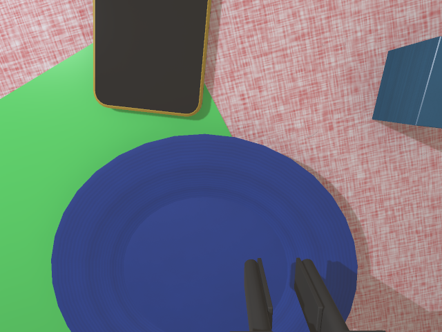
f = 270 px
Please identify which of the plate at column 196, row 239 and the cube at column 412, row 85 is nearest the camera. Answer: The cube is nearer the lens.
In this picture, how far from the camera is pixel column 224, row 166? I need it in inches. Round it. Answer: Maybe 8 in.
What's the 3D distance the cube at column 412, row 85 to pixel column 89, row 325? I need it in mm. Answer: Roughly 289 mm in a straight line.
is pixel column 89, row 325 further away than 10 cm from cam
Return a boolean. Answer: true
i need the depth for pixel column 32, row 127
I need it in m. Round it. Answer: Roughly 0.20 m from the viewpoint.
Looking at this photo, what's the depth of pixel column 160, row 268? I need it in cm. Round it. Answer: Maybe 22 cm.
